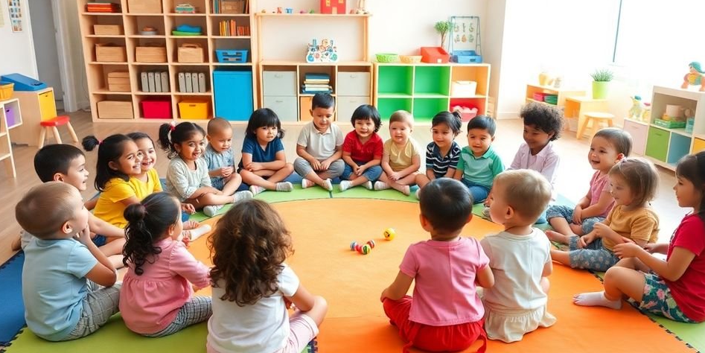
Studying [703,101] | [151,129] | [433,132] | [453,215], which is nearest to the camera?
[453,215]

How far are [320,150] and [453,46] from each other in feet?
13.3

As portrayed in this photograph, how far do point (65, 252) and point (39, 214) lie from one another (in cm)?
17

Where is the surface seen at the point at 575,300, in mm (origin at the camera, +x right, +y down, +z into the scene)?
(1032, 573, 2521)

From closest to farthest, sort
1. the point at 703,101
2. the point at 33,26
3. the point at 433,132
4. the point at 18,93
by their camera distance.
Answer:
the point at 433,132, the point at 703,101, the point at 18,93, the point at 33,26

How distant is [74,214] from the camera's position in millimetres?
2025

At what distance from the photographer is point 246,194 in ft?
12.8

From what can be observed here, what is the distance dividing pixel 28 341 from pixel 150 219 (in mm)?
781

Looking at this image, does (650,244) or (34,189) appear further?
(650,244)

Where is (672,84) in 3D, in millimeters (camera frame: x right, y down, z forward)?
(3304, -949, 5625)

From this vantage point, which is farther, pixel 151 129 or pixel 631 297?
pixel 151 129

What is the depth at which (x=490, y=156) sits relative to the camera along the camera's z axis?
3.78 m

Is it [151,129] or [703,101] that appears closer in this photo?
[703,101]

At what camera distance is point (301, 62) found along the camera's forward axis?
722 cm

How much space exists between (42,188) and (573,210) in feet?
9.49

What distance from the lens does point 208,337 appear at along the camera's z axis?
197 centimetres

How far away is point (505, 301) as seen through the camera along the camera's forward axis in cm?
213

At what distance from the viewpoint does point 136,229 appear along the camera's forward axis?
77.5 inches

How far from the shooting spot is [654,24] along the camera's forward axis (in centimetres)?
602

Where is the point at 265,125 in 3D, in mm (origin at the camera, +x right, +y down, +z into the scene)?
(-646, -379, 4031)

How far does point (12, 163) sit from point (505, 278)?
4.31 meters

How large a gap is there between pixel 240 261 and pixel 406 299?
773 mm

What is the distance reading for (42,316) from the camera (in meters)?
2.09
